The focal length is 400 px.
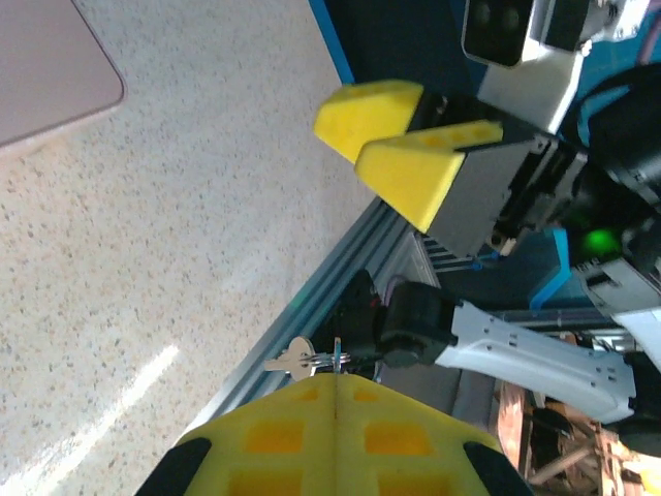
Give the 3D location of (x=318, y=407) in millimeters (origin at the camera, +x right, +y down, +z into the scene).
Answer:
(-2, 29, 73)

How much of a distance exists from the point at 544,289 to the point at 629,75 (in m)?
0.547

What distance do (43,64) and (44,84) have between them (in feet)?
0.034

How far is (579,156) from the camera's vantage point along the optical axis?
177 millimetres

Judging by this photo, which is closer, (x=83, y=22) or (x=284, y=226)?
(x=83, y=22)

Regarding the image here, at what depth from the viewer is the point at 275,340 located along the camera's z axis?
433mm

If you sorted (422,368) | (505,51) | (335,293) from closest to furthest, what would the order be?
(505,51)
(335,293)
(422,368)

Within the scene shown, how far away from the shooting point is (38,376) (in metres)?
0.259

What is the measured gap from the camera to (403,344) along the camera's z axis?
1.395 feet

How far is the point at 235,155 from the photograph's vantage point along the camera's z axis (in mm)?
423

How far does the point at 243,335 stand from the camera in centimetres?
39.9

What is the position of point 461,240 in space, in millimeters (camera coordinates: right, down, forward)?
(57, -3, 175)

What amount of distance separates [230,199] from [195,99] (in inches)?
4.02

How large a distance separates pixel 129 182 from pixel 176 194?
0.140ft

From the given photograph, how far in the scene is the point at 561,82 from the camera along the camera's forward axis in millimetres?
178

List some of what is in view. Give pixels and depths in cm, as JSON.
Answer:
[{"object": "key", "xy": [297, 361], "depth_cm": 44.4}]

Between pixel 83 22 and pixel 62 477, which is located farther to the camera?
pixel 62 477

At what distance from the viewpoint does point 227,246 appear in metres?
0.398
